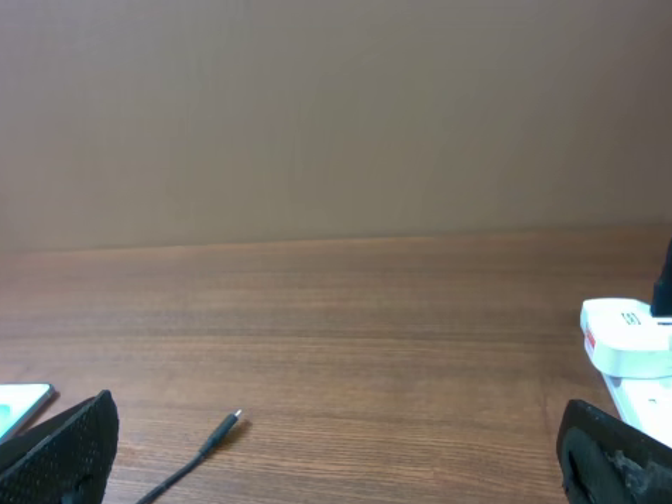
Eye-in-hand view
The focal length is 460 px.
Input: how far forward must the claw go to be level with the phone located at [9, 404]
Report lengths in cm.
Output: 23.0 centimetres ahead.
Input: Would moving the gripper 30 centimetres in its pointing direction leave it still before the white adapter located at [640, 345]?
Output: No.
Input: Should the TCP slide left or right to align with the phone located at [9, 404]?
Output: left
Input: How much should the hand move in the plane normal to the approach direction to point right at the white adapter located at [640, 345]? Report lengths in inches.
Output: The gripper should go 7.7 inches to the right and 4.2 inches down.
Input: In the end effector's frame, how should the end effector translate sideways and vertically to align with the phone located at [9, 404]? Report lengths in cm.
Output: The sideways and vertical offset from the gripper's axis to the phone located at [9, 404] is 28.8 centimetres to the left and 21.3 centimetres down.
